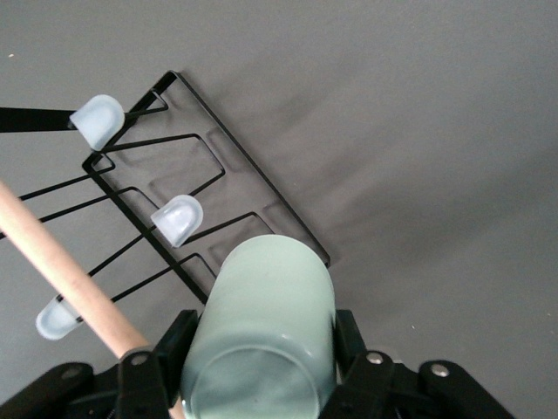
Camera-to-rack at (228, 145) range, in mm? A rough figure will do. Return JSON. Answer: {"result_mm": 312}
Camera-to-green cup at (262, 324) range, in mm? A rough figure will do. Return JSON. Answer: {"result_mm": 121}
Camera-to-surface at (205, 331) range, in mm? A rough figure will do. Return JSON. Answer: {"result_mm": 127}
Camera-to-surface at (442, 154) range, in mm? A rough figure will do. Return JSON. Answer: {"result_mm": 293}
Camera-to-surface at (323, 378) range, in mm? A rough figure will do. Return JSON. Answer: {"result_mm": 118}
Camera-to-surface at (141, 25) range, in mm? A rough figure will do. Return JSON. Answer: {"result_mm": 296}
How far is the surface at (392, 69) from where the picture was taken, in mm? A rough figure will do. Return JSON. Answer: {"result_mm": 281}
